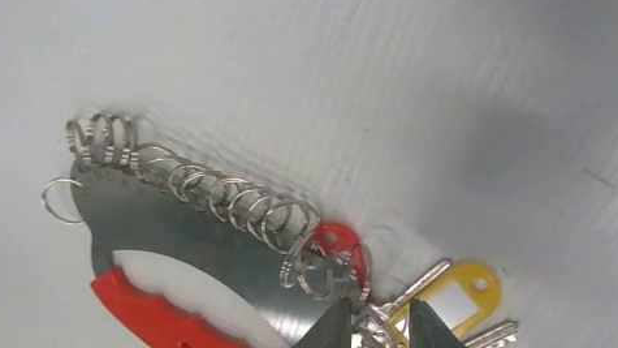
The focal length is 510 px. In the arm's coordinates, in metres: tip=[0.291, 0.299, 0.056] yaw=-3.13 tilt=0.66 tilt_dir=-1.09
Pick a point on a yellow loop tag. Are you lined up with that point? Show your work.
Yellow loop tag: at (465, 296)
Spot straight below the gripper: (420, 264)
Offset right in the image ≈ 0.017 m
Offset up in the image ≈ -0.010 m
Image right, in the arm's axes = (cos(yaw), sin(yaw)) = (cos(-3.13), sin(-3.13)) = (-1.000, -0.012)
Image up, in the arm's axes = (-sin(yaw), cos(yaw)) = (0.012, -1.000)
Move = offset right × image right + offset up × image up = 0.017 × (-1.000, -0.012) + (-0.010) × (0.012, -1.000) = (-0.017, 0.010) m
Goal = tip + move = (0.291, 0.299) + (-0.017, 0.010) = (0.274, 0.309) m
Distance to move = √((-0.017)² + 0.010²) = 0.01972 m
Lined up (within 0.02 m)? 0.01972 < 0.02, so yes
